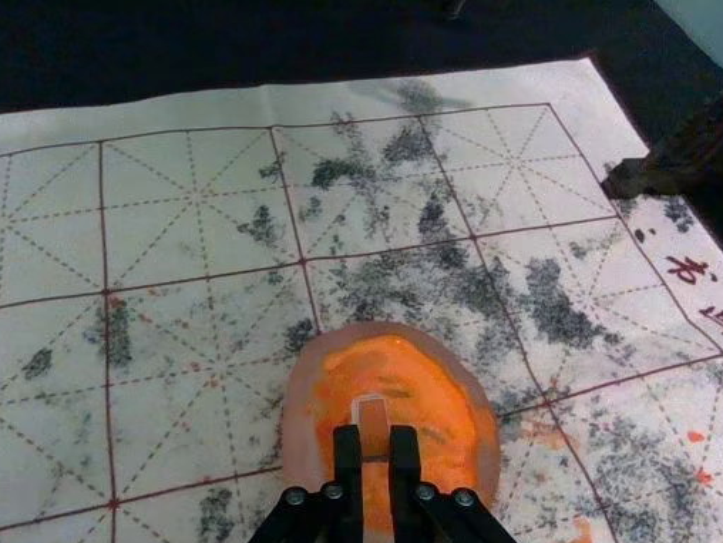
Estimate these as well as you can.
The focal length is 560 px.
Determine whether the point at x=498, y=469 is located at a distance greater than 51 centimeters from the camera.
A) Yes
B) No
B)
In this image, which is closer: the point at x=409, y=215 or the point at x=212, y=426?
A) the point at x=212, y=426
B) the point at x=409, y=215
A)
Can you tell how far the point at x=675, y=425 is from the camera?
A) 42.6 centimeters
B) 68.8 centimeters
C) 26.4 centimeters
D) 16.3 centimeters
C)
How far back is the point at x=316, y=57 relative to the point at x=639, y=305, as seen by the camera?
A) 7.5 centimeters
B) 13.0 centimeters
A)
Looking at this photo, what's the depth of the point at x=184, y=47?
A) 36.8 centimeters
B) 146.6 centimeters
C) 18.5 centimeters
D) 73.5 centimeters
A)
